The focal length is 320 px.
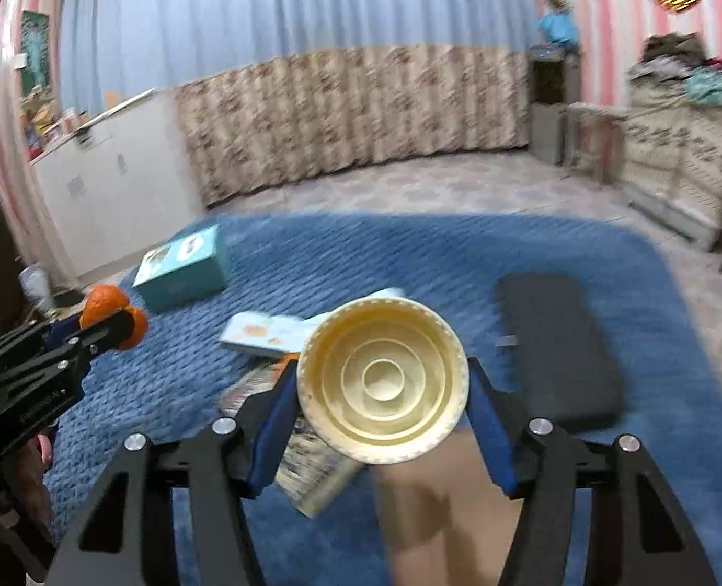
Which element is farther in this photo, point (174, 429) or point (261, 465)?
point (174, 429)

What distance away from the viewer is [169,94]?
1.317m

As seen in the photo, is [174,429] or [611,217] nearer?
[174,429]

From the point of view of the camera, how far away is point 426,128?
2277mm

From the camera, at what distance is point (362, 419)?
0.108 meters

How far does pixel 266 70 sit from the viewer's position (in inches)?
67.32

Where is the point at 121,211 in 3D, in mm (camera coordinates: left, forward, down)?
(1355, 1399, -432)

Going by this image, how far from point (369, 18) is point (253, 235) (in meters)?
2.222

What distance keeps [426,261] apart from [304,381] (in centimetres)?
23.0

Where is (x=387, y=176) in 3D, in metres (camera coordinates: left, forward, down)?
(-0.178, 2.117, -0.800)

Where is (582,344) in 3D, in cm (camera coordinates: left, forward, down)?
(-15.5, 18.6, 3.9)

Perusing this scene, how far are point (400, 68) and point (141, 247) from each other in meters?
2.130

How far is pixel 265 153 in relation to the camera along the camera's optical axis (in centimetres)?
205.1

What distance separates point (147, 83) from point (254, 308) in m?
2.224

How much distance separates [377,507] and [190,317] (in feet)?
0.852

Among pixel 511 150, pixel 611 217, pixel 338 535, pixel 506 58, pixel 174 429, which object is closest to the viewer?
pixel 338 535

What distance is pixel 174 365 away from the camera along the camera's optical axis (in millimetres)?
253

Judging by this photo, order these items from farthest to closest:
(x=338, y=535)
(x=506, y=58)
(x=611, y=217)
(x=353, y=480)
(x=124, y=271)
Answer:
(x=506, y=58)
(x=124, y=271)
(x=611, y=217)
(x=353, y=480)
(x=338, y=535)

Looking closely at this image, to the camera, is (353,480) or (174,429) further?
(174,429)

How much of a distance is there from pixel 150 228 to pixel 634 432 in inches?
78.78

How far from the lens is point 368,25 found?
1679 mm

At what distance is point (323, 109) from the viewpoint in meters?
1.967

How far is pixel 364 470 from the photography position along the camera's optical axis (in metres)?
0.163
